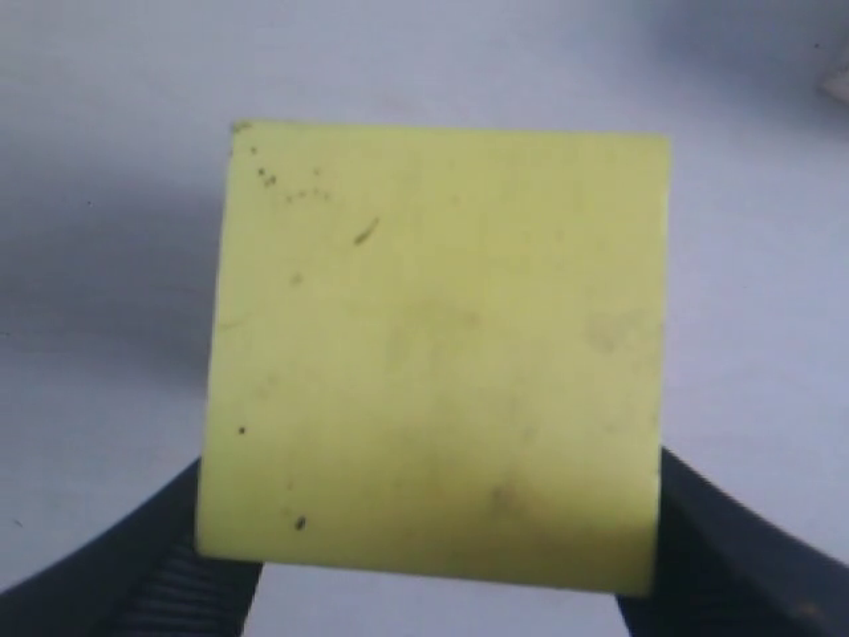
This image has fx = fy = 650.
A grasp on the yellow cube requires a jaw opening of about 57 mm.
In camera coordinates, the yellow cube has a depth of 83 mm.
